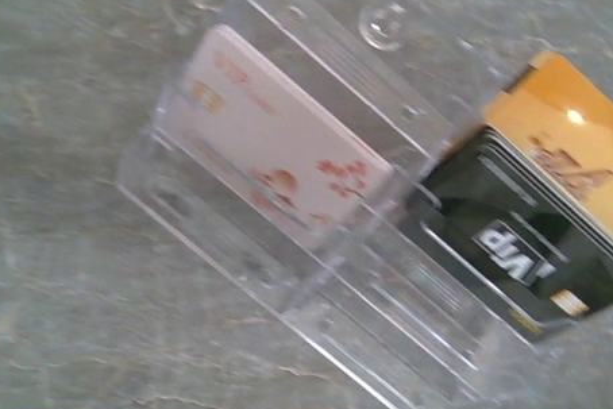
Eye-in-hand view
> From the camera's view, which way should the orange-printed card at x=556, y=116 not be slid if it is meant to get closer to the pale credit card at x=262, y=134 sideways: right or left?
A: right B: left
A
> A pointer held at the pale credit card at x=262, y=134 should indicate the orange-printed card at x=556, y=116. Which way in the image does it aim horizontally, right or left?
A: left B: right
B
